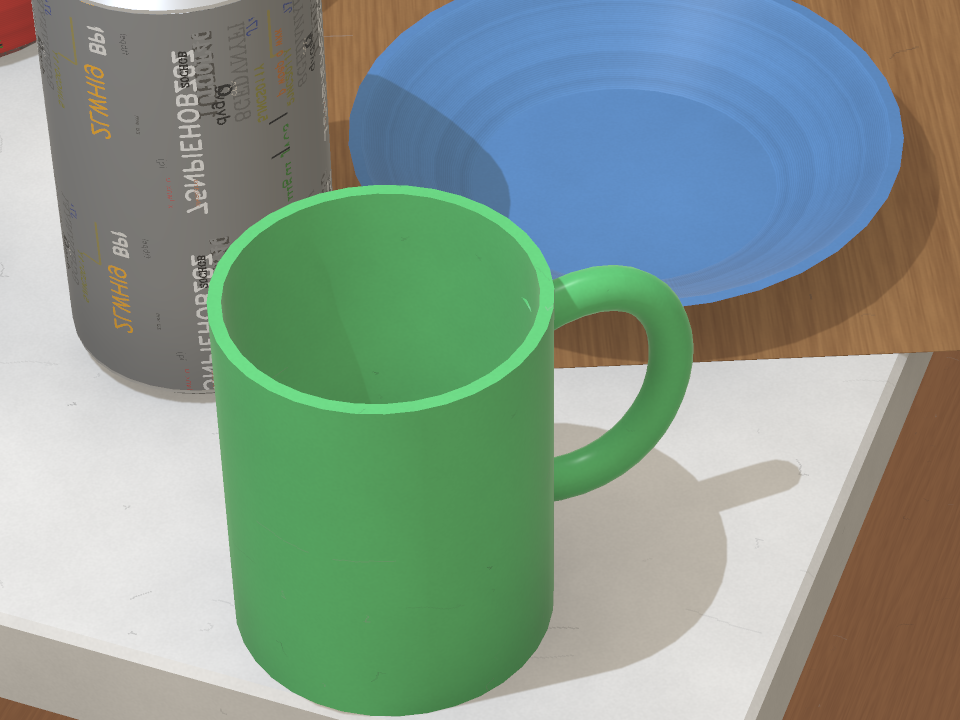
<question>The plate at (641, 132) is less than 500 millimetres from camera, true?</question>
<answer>no</answer>
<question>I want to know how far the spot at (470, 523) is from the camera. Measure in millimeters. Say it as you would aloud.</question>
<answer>six hundred ninety-one millimetres</answer>
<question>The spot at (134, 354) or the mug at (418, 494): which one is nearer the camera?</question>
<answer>the mug at (418, 494)</answer>
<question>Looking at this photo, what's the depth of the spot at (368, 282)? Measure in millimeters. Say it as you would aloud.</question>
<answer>seven hundred thirty-one millimetres</answer>
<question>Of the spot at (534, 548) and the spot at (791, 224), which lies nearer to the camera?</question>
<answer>the spot at (534, 548)</answer>
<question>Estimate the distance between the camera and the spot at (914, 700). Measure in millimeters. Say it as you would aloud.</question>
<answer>one thousand eight hundred ten millimetres</answer>
